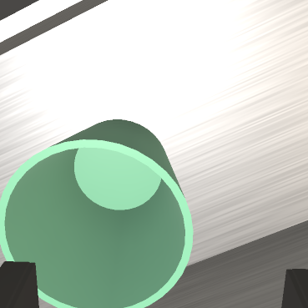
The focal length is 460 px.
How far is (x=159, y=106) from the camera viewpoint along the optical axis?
0.239m

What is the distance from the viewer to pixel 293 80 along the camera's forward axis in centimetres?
23.1

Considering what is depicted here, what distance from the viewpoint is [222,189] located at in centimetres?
25.1

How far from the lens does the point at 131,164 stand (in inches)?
9.65

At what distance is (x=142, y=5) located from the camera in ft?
0.734

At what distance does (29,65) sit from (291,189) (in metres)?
0.152

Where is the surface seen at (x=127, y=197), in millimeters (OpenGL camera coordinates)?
(-14, -24, -251)

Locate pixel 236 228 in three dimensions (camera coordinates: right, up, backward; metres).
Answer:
(0.046, -0.041, -0.258)

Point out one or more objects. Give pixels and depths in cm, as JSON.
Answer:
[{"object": "cup", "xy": [98, 220], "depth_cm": 24.2}, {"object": "bin", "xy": [232, 112], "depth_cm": 23.8}]

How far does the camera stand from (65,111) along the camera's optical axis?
0.242 m

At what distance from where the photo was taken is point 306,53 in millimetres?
227

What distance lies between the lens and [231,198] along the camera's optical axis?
0.253 meters
